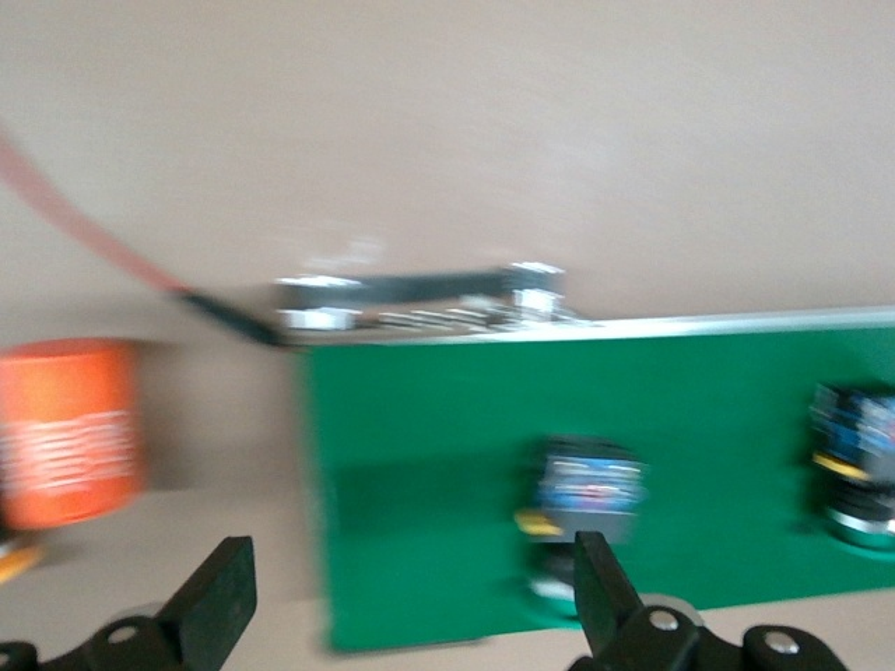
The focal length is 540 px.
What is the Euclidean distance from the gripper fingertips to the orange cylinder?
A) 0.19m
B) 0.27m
A
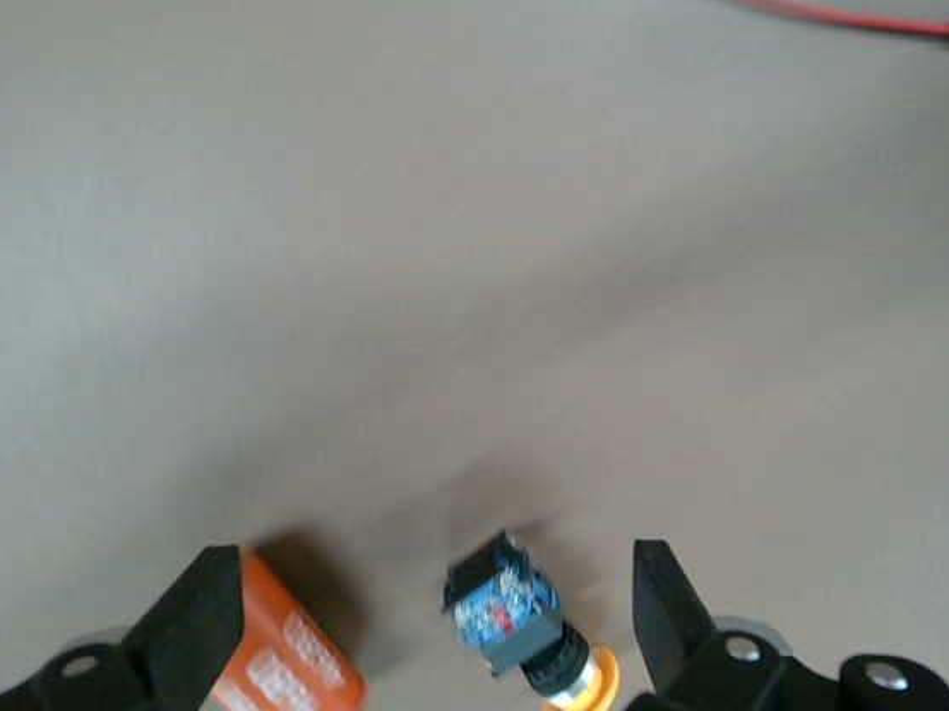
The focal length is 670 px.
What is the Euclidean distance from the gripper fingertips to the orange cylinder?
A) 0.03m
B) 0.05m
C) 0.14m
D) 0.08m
C
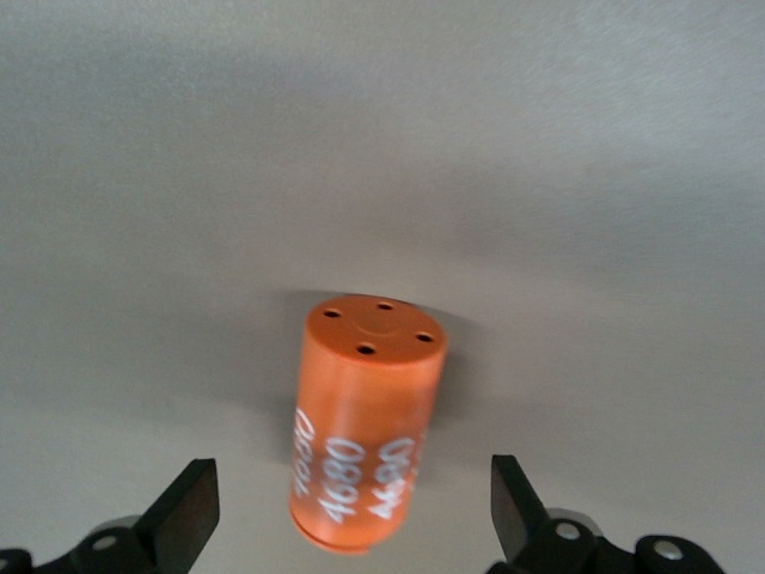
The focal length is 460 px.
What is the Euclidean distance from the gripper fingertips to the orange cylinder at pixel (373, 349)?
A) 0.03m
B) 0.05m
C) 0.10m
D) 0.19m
B
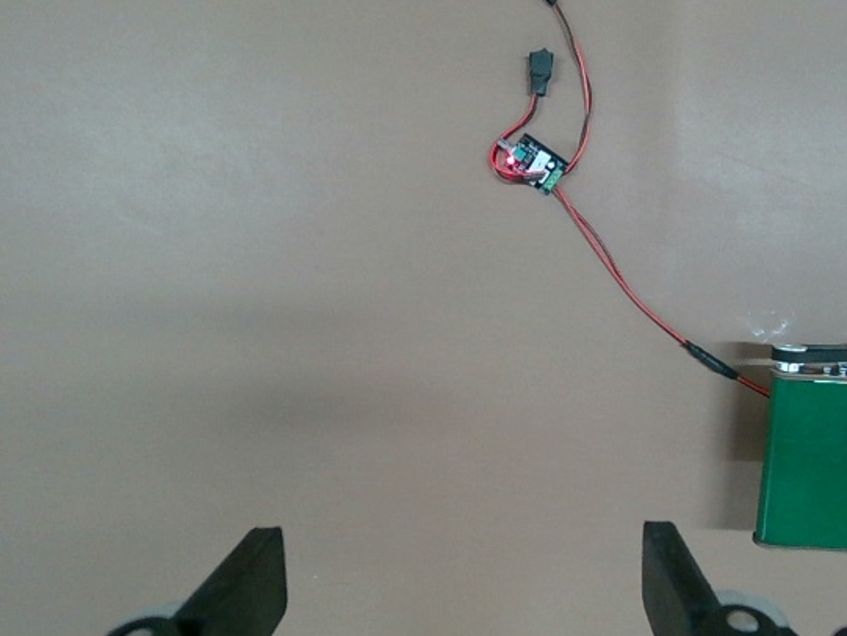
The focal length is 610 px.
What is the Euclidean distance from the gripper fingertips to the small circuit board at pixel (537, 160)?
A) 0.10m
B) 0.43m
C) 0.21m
B
